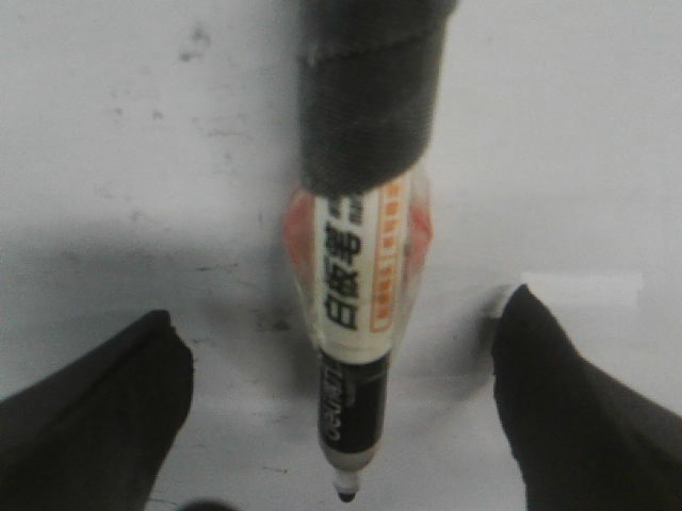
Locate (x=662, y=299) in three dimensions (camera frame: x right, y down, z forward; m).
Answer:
(0.075, 0.016, 0.123)

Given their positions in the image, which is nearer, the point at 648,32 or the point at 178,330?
the point at 648,32

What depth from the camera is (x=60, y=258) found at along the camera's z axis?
0.396 feet

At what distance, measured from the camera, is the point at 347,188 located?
0.265ft

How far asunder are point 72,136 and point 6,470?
65mm

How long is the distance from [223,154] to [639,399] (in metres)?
0.085

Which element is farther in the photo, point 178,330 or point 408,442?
point 408,442

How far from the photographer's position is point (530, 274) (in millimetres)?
120

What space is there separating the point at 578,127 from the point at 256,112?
6.2cm

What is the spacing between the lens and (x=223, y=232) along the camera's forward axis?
4.56 inches

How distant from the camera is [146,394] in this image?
9.4cm

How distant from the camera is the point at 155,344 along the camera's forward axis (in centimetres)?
9.9

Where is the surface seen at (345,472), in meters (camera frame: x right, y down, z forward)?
(0.001, 0.054, 0.118)

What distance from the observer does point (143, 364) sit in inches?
3.67

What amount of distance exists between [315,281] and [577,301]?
0.067 metres

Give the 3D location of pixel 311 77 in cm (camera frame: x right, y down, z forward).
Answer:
(-0.4, -2.2, 7.5)

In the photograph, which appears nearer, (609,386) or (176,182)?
(609,386)

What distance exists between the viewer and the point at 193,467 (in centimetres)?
16.1

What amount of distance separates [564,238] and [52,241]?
4.47 inches

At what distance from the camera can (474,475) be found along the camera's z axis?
0.521 feet

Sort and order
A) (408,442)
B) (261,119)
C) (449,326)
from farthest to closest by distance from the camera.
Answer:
(408,442) → (449,326) → (261,119)

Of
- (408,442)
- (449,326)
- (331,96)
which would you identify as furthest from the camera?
(408,442)

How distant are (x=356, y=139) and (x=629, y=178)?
0.210 feet
